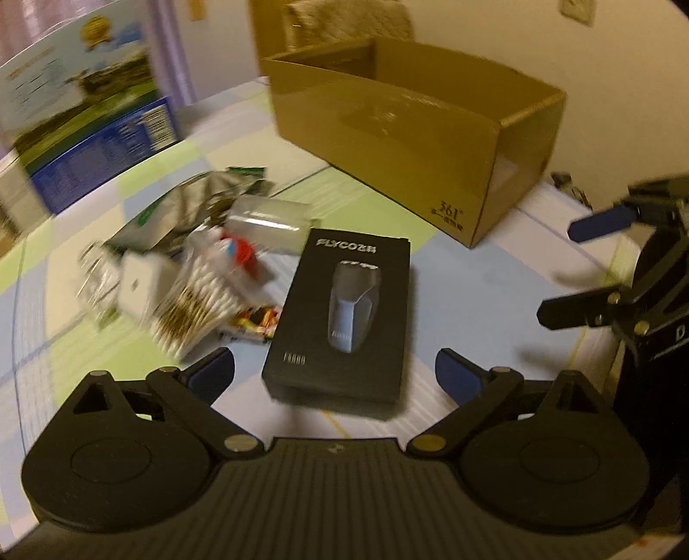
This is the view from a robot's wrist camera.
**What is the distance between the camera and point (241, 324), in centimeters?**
I'd estimate 24 cm.

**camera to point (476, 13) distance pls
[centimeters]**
Somewhere near 59 cm.

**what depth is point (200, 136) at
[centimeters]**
About 51 cm from the camera.

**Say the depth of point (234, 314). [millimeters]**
The depth is 235 mm.

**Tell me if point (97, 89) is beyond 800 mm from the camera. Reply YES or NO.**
NO.

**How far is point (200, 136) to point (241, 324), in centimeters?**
Looks like 43 cm.

